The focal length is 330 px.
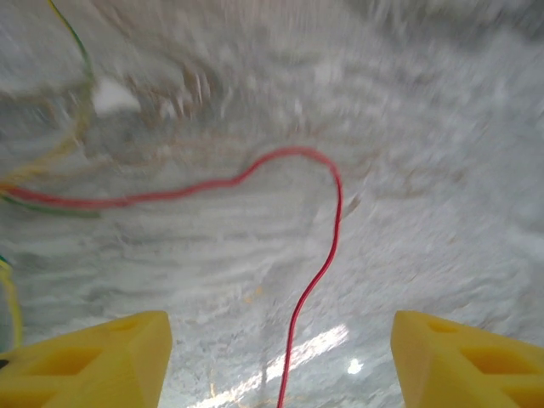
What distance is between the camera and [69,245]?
0.154 meters

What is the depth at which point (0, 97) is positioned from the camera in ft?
0.497

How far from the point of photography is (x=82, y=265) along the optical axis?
155mm

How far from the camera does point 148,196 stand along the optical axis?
0.557 ft

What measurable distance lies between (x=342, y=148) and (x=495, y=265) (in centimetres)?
15.6

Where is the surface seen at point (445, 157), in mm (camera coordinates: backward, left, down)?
(-250, -128, -35)

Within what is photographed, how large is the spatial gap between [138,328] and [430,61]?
0.898 ft

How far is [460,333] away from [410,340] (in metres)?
0.011

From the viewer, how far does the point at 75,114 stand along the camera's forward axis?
162 millimetres

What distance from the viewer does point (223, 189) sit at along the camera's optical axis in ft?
0.606

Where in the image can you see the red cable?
(337, 213)

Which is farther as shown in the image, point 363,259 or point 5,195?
point 363,259

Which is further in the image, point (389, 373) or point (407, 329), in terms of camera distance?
point (389, 373)

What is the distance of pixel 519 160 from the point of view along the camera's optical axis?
0.282 metres

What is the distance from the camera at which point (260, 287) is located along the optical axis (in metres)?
0.185

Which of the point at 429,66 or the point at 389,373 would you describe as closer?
the point at 389,373

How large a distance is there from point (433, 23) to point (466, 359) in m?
0.279

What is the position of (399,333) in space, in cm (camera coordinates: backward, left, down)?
(-8.9, -3.3, 3.5)

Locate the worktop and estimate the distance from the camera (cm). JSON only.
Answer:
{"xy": [442, 170], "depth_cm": 24.7}
